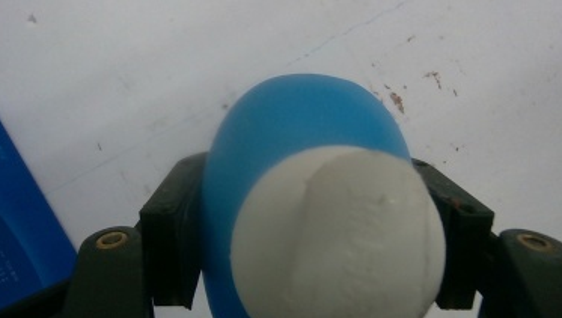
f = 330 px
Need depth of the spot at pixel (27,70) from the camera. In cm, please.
22.4 cm
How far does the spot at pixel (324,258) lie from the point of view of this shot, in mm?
57 mm
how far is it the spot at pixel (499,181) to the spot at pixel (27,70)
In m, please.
0.353 m
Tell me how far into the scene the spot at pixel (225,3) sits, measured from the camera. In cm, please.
23.2 cm
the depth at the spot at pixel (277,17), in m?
0.235 m
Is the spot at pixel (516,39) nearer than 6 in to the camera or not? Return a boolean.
false
